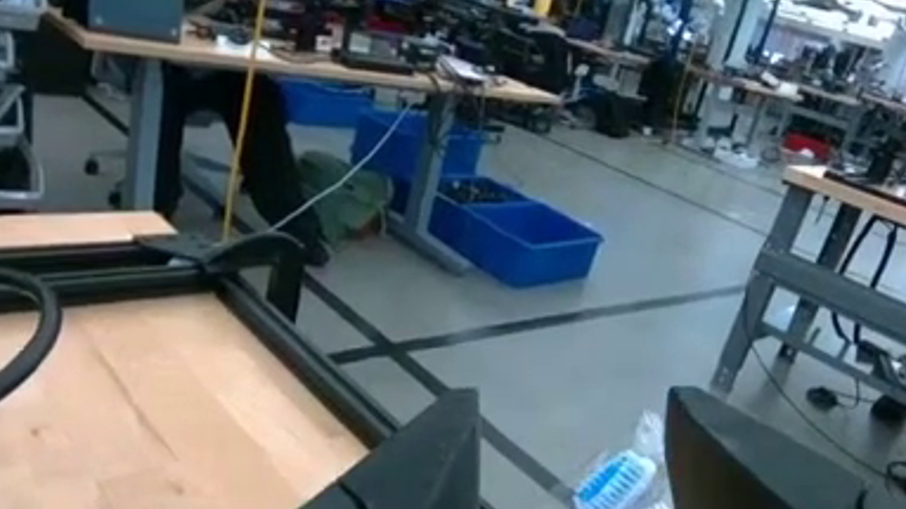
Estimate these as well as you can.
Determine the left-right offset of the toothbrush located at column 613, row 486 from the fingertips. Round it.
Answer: Estimate: 3 cm to the right.
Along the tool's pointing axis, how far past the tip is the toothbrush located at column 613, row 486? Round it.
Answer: Estimated 13 cm.
